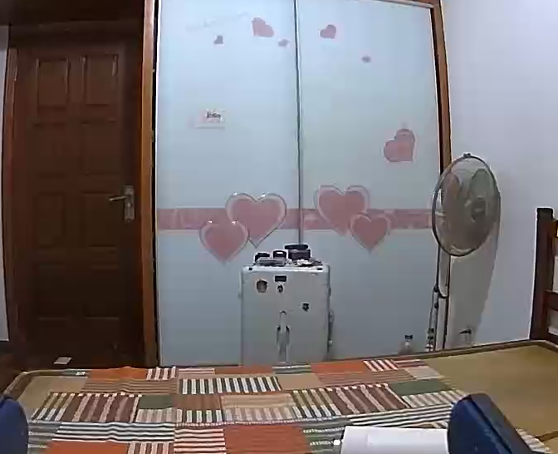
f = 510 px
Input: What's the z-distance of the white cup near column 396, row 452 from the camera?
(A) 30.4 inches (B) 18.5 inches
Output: (B)
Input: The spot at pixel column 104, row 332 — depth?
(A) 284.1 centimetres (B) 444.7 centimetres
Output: (A)
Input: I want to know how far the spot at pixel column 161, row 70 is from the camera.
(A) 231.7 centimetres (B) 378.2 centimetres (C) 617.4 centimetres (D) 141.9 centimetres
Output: (A)
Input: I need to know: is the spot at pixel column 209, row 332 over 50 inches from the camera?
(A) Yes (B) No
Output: (A)
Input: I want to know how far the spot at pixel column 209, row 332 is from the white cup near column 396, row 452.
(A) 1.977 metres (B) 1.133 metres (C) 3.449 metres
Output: (A)
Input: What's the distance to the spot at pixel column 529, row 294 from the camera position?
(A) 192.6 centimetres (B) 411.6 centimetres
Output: (A)
